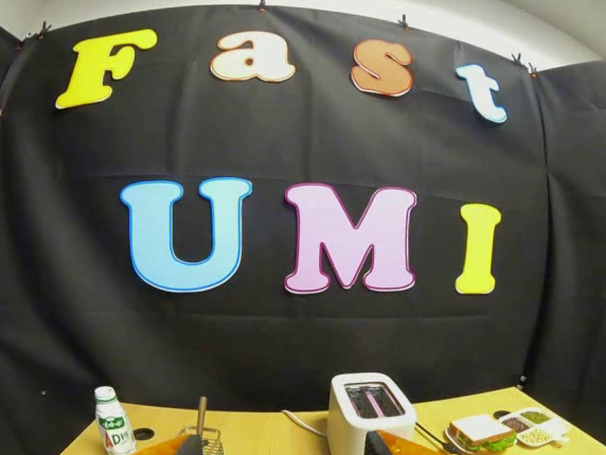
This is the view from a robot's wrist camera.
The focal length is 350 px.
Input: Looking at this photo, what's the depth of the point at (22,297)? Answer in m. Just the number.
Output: 0.675
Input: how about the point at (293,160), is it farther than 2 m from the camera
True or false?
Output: false
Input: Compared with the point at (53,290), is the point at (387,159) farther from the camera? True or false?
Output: true
